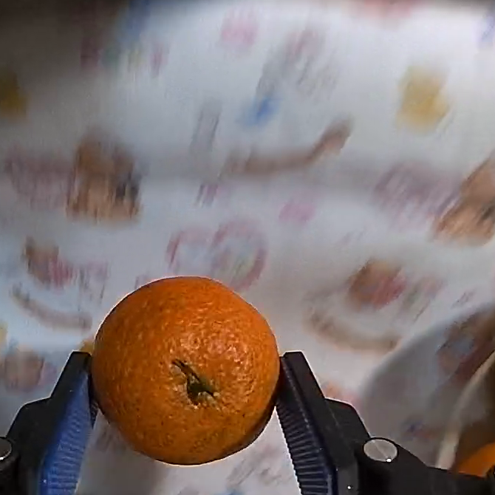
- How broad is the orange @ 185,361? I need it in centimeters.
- 4.6 centimeters.
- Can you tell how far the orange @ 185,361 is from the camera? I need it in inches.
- 4.0 inches.
